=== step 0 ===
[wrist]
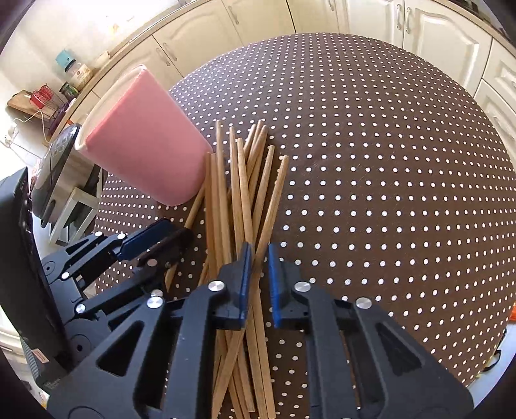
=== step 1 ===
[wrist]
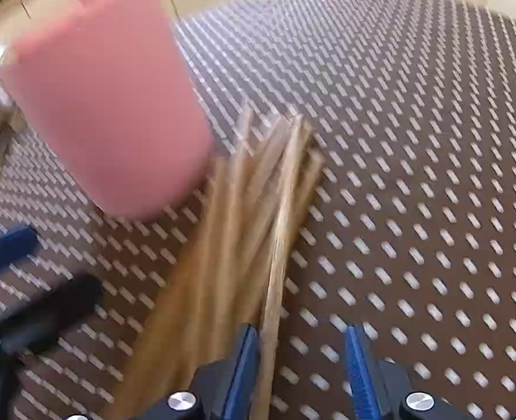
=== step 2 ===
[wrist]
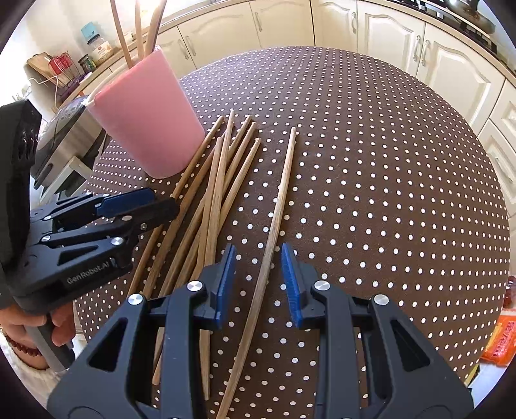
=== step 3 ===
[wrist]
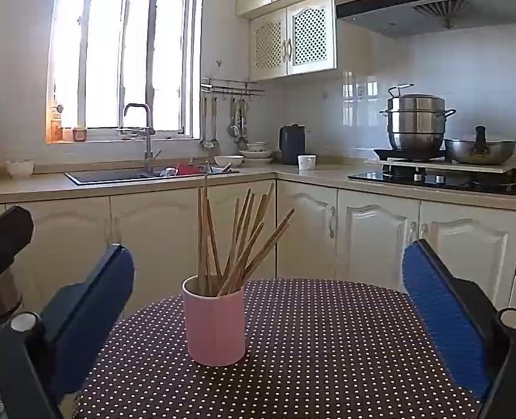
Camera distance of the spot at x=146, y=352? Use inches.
19.2 inches from the camera.

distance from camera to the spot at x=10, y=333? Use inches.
About 2.8 inches.

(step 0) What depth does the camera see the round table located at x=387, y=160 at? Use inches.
The camera is 5.6 inches from the round table located at x=387, y=160.

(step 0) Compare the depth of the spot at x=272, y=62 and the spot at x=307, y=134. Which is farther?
The spot at x=272, y=62 lies farther out.

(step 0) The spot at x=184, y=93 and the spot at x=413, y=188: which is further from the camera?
It's the spot at x=184, y=93.

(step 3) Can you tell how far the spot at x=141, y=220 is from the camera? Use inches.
58.0 inches from the camera.

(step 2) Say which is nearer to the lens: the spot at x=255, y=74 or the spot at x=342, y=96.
Looks like the spot at x=342, y=96.

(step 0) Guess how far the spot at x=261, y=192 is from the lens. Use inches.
It's roughly 6.1 inches from the lens.

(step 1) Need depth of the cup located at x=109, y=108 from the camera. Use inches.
It's 5.2 inches away.

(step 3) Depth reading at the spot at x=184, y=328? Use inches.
Estimated at 22.0 inches.

